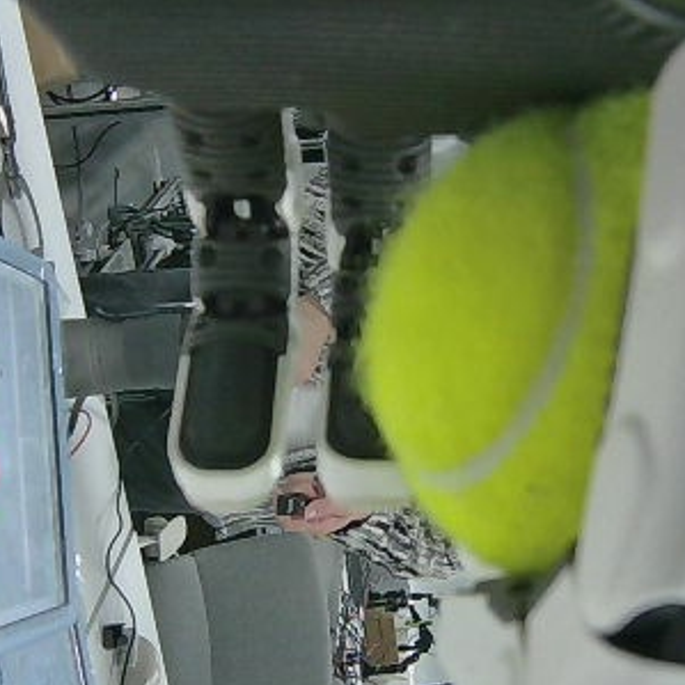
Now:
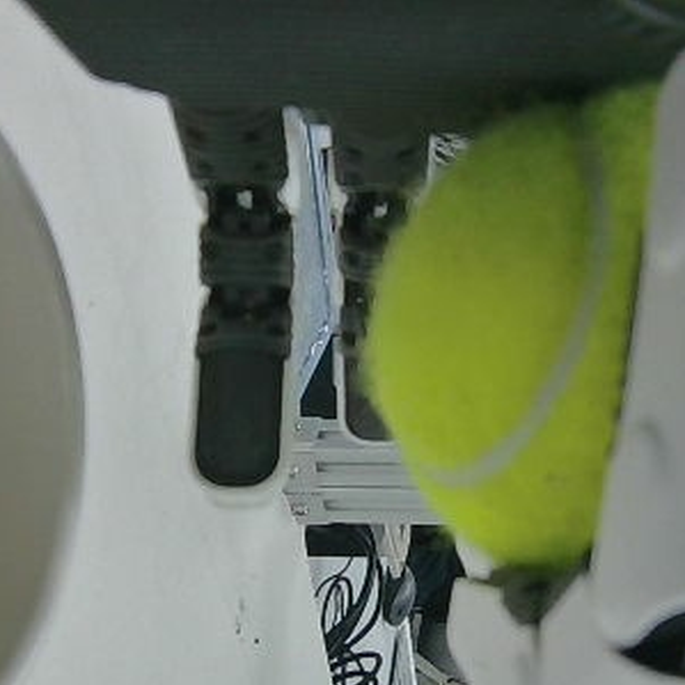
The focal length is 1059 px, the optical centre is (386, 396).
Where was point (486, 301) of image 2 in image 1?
moved
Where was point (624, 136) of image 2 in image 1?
moved
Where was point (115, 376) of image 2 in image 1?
out of view
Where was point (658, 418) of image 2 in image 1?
moved
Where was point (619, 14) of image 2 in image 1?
on the gripper
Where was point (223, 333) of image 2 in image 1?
moved
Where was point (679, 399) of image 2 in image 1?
moved
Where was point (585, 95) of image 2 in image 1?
on the gripper
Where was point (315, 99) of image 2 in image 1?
on the gripper
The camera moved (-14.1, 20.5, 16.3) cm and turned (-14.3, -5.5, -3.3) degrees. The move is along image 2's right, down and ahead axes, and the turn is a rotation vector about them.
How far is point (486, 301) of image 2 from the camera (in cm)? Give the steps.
Match in image 1: it moved, so can't triangulate
Depth ≈ 9.9 cm
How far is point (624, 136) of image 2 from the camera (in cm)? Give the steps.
Match in image 1: it moved, so can't triangulate
Depth ≈ 9.5 cm
